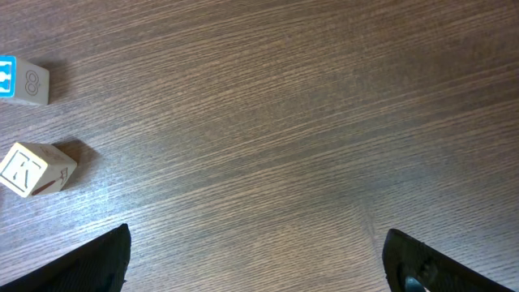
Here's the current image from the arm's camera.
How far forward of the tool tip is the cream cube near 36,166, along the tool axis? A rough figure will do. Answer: 89 mm.
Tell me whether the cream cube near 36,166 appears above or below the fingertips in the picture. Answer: Above.
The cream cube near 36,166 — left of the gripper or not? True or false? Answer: True.
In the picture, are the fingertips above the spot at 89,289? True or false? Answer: True.
